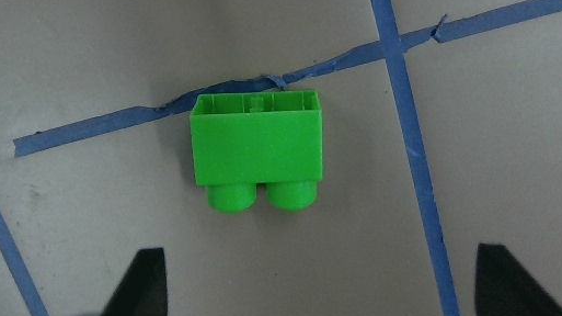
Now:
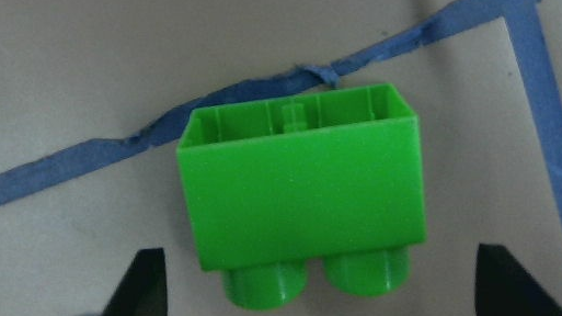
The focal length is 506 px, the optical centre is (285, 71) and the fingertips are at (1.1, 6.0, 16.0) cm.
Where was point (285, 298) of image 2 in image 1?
[240, 205]
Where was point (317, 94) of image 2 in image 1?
[272, 93]
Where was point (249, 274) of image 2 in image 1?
[221, 189]
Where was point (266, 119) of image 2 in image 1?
[241, 104]
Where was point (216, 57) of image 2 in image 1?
[215, 65]
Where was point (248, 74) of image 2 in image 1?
[232, 77]
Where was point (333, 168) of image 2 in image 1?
[274, 134]
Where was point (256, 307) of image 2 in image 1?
[224, 210]
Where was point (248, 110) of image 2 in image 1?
[231, 98]
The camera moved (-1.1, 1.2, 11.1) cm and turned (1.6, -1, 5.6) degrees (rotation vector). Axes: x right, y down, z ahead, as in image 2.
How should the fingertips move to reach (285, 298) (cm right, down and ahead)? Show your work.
Match in image 1: (240, 205)
Lens distortion: small
Without the rotation = (240, 205) rotated by (-1.6, 1, -5.6) degrees = (263, 223)
Parallax in y = 223 - 298 = -75 px
Pixels from centre = 223 - 71 = 152 px
Depth = (focal length * move down - pixels from centre * move ahead) / parallax = (506 * 1.2 - 152 * 11.1) / (-75) = (607.2 - 1687.2) / (-75) = -1080 / (-75) = 14.4 cm
Right of the camera = (x - centre x) * depth / focal length = (285 - 285) * 14.4 / 506 = 0.0 cm
Down from the camera = (y - centre y) * depth / focal length = (298 - 71) * 14.4 / 506 = 6.5 cm
From the fingertips = (right, down, depth) - fingertips = (0.0, 6.5, 14.4) - (1.1, 6.0, 16.0) = (-1.1, 0.5, -1.6) cm
Would the fingertips close on that exact spot? yes
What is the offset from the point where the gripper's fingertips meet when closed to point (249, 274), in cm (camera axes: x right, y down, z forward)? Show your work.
Match in image 1: (221, 189)
Lens distortion: small
Without the rotation = (221, 189) rotated by (-1.6, 1, -5.6) degrees = (242, 209)
Parallax in y = 209 - 274 = -65 px
Pixels from centre = 209 - 71 = 138 px
Depth = (focal length * move down - pixels from centre * move ahead) / parallax = (506 * 1.2 - 138 * 11.1) / (-65) = (607.2 - 1531.8) / (-65) = -924.6 / (-65) = 14.2 cm
Right of the camera = (x - centre x) * depth / focal length = (249 - 285) * 14.2 / 506 = -1.0 cm
Down from the camera = (y - centre y) * depth / focal length = (274 - 71) * 14.2 / 506 = 5.7 cm
From the fingertips = (right, down, depth) - fingertips = (-1.0, 5.7, 14.2) - (1.1, 6.0, 16.0) = (-2.1, -0.3, -1.8) cm
Would the fingertips close on that exact spot? maybe
